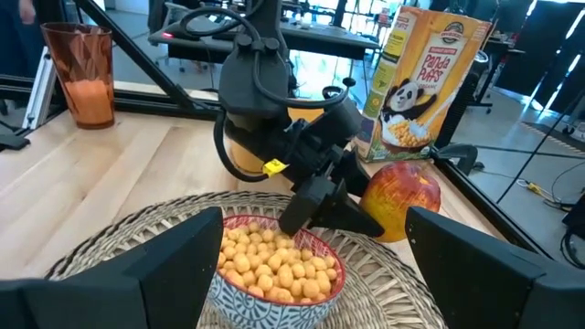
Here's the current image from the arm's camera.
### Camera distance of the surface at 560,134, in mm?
I'd say 3658 millimeters.

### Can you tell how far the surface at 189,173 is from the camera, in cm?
Its depth is about 44.2 centimeters.

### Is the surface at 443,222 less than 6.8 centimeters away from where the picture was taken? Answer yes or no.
No

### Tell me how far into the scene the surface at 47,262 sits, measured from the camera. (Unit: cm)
About 27.9 centimeters from the camera.

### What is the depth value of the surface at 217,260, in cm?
It's 10.0 centimeters away.

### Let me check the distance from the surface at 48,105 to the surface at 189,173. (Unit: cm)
Looks like 29.1 centimeters.

